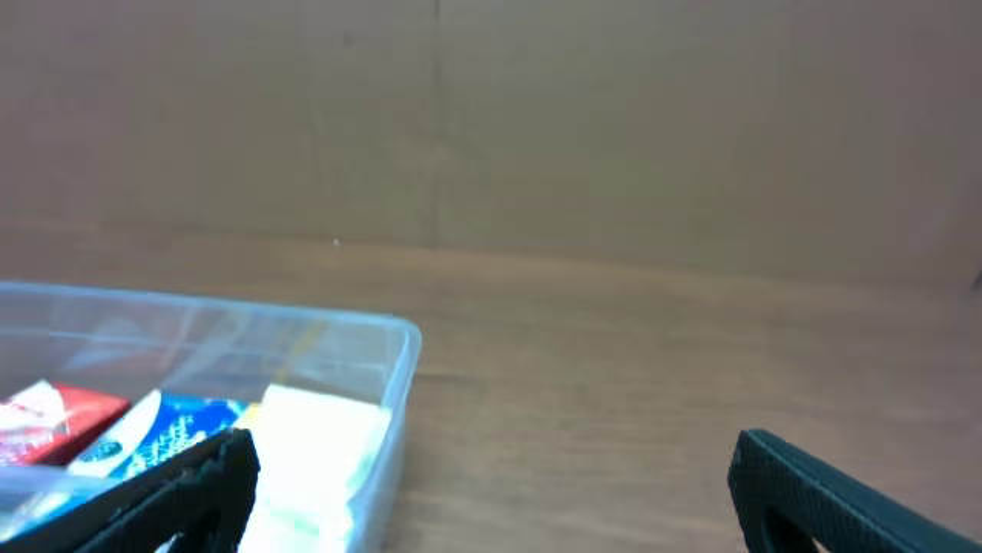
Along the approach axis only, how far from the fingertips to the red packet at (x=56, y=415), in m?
About 0.16m.
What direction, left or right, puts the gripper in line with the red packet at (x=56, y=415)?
Pretty sure it's left.
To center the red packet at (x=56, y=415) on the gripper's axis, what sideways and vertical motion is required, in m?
Move the gripper 0.26m to the left and 0.13m down.
